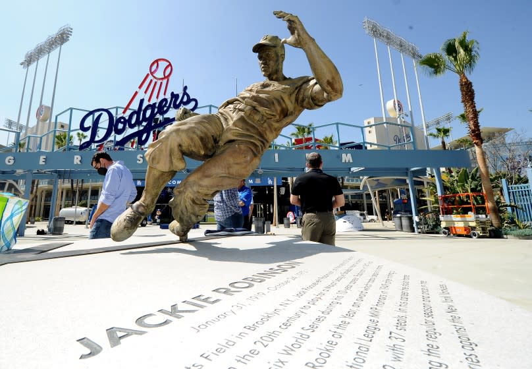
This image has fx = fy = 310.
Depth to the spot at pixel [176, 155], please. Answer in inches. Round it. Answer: About 94 inches
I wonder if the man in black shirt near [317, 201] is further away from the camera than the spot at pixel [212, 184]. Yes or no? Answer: Yes
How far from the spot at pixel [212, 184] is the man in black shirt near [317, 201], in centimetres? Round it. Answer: About 190 centimetres
